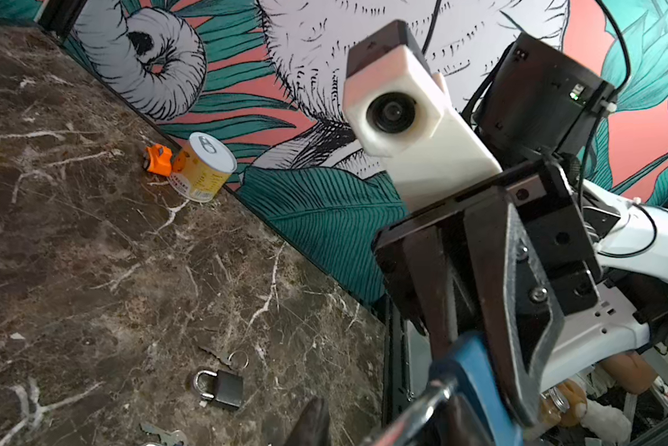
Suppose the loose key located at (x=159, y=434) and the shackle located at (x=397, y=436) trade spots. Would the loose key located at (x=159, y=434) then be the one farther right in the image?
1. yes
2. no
1
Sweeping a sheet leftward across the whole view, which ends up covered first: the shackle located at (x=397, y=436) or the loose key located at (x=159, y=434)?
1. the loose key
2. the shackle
2
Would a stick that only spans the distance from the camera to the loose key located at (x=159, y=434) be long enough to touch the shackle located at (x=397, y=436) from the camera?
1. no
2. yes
2
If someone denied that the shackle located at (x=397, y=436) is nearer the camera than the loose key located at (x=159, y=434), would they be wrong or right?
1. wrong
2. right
1
